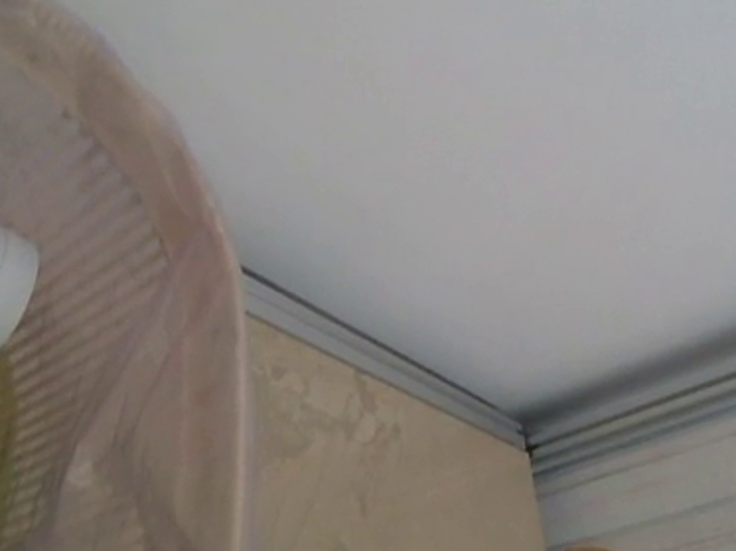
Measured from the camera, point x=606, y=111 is 65 cm away.
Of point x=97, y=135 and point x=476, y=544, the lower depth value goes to point x=97, y=135.
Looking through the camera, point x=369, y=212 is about 74 cm away.
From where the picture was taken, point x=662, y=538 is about 91 cm away.
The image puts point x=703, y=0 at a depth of 57 cm.
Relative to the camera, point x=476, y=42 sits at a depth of 59 cm.
